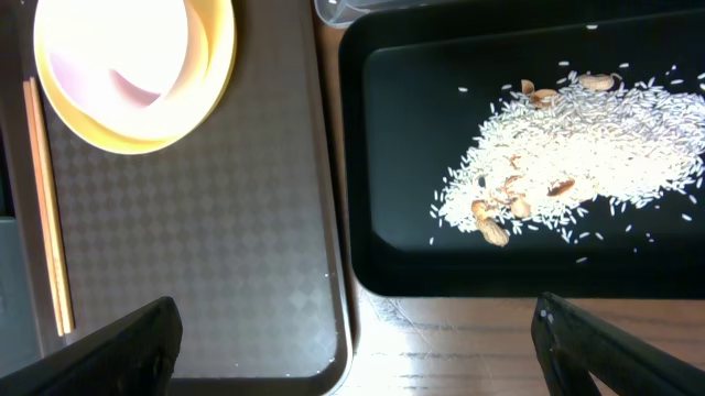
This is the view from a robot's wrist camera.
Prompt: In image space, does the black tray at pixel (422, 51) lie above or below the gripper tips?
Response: above

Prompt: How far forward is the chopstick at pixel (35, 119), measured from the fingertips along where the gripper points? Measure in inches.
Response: around 10.0 inches

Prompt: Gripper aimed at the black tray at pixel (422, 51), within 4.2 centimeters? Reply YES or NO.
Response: NO

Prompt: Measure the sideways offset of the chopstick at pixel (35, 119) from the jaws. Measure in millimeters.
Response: left: 292 millimeters

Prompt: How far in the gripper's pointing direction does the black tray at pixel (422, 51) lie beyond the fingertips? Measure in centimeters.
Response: around 21.1 centimeters

